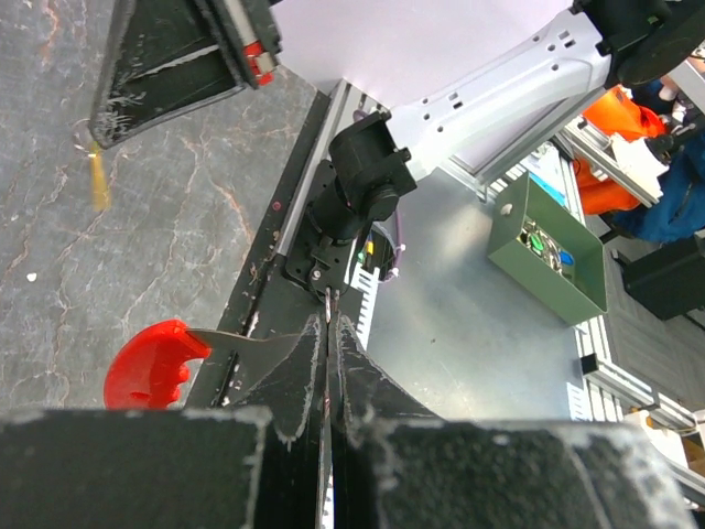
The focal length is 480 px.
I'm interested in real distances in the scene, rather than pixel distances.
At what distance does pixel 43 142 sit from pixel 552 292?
684mm

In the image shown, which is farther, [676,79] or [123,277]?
[676,79]

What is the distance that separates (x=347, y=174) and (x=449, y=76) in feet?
1.183

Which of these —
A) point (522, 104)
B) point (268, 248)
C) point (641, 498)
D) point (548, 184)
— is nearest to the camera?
point (641, 498)

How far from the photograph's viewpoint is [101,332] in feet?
1.218

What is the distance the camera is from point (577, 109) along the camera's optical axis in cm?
71.0

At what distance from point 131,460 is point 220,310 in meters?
0.426

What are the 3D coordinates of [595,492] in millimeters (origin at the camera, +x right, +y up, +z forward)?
(15, -14, 30)

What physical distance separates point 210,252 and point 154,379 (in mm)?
299

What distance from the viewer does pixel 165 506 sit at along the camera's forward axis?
29 millimetres

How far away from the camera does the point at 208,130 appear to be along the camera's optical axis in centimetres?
54.4

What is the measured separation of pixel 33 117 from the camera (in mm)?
426

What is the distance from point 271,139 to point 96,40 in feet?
0.721

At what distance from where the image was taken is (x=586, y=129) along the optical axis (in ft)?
4.244

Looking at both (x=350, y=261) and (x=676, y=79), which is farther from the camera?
(x=676, y=79)

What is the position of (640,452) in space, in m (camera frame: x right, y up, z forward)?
(0.019, -0.013, 0.032)

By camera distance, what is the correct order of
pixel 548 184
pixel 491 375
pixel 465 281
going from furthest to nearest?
pixel 548 184
pixel 465 281
pixel 491 375

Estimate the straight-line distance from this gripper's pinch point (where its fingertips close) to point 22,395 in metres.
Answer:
0.291

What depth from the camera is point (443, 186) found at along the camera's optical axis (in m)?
0.770

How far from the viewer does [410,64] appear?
72.1 centimetres

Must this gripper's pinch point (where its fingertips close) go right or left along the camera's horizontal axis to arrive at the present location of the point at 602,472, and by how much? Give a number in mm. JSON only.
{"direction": "right", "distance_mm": 23}

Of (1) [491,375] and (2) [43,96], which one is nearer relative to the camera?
(2) [43,96]

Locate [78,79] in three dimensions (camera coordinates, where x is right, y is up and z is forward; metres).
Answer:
(-0.281, 0.189, 0.474)

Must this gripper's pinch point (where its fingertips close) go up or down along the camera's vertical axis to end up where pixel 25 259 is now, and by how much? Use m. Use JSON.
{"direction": "up", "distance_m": 0.023}

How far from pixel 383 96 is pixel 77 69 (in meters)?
0.446

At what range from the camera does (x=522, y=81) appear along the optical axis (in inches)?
16.70

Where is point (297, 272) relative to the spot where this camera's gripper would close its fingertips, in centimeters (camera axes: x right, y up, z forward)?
(-5.1, 1.0, 35.7)
